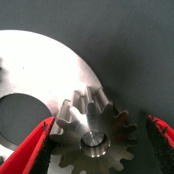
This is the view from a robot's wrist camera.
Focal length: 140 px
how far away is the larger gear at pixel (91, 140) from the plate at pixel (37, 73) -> Approx. 2.3 inches
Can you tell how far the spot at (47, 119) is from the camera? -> Approx. 3.6 inches
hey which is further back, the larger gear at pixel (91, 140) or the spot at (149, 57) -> The spot at (149, 57)
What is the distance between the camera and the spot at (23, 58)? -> Approx. 3.8 inches
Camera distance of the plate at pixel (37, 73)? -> Approx. 3.9 inches
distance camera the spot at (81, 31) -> Approx. 3.9 inches
